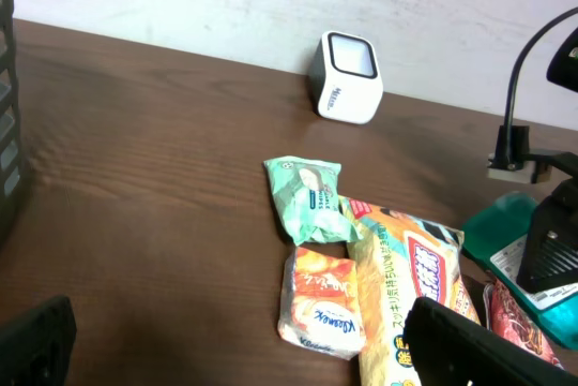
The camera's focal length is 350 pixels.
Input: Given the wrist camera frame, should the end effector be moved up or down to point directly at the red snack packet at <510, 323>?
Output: Down, as the camera sees it.
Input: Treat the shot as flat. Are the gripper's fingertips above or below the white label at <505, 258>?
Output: The gripper's fingertips appear below the white label at <505, 258> in the shot.
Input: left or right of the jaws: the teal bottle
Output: Should be right.
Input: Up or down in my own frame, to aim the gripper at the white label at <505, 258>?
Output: To aim directly at the white label at <505, 258>, the end effector must shift, in its own frame, down.
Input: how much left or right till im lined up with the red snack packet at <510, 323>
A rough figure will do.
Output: Close to 0.22 metres to the right.
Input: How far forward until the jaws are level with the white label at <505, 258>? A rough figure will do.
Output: 0.19 metres or so.
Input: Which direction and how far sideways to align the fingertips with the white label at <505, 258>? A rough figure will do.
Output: Something like 0.25 metres to the right.
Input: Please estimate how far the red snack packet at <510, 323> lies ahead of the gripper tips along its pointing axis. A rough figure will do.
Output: The red snack packet at <510, 323> is 0.14 metres ahead.
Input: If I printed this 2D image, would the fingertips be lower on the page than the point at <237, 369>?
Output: No.
